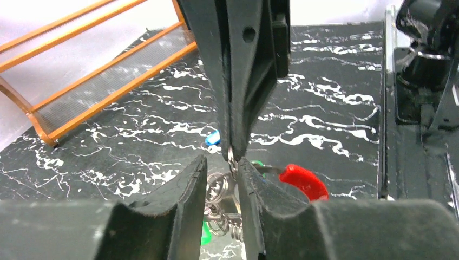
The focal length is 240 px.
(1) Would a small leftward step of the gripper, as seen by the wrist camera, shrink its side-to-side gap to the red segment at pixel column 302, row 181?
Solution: no
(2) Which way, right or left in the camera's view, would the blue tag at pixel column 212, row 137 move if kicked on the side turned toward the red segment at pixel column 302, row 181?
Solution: left
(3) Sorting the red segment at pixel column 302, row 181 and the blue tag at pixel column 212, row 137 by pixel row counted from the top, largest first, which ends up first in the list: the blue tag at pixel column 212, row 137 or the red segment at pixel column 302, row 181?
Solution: the red segment
